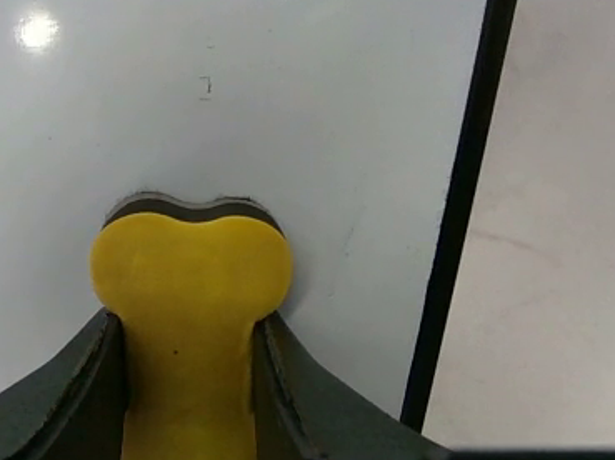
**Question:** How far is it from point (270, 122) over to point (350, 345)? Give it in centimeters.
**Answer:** 5.6 centimeters.

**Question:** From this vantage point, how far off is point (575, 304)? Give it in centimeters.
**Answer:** 27.4 centimeters.

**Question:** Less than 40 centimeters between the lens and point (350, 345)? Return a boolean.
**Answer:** True

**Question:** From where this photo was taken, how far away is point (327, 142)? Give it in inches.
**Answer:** 5.6 inches.

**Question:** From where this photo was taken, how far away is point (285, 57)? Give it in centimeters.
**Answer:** 13.7 centimeters.

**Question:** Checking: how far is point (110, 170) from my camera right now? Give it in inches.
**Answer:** 5.5 inches.

